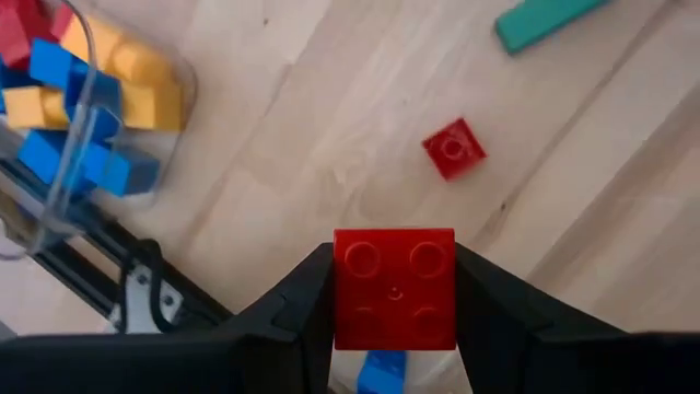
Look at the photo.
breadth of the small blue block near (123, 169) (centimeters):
3.8
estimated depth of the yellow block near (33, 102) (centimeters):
28.3
